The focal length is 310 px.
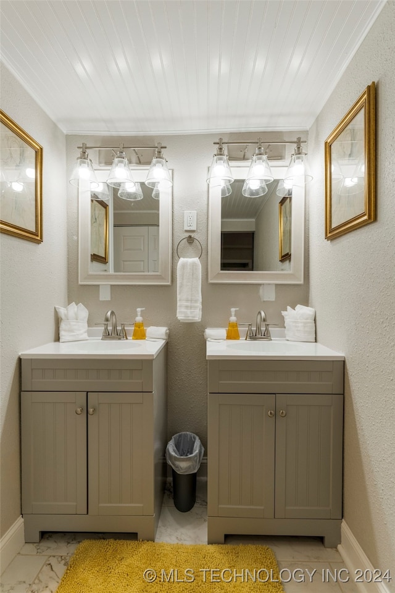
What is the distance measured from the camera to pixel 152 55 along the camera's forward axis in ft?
4.36

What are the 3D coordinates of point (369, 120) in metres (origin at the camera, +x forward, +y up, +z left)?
(1.12, 0.64, -0.62)

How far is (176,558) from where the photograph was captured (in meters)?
1.29

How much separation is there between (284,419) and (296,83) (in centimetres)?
157

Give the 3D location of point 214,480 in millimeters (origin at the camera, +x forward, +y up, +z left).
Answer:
(1371, -816, -75)

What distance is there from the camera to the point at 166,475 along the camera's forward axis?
1848mm

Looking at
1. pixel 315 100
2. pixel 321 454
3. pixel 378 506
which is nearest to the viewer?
pixel 378 506

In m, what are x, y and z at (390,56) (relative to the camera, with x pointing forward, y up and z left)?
(1.03, 0.80, -0.64)

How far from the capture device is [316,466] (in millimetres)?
1358

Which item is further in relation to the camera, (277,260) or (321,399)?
(277,260)

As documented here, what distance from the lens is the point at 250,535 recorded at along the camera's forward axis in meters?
1.42

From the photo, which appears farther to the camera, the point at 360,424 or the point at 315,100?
the point at 315,100

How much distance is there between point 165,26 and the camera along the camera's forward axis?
118 cm

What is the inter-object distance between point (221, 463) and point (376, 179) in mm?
1302

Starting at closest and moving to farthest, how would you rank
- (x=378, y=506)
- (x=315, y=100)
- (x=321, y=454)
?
(x=378, y=506), (x=321, y=454), (x=315, y=100)

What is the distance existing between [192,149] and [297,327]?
1.23m

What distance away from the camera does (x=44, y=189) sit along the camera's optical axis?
165cm

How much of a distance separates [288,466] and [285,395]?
314 millimetres

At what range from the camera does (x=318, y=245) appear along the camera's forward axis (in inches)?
67.4

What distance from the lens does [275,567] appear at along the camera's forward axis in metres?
1.25

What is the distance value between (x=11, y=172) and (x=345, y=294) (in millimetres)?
1562

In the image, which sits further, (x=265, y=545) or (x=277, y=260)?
(x=277, y=260)

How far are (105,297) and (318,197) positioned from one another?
1.37 metres
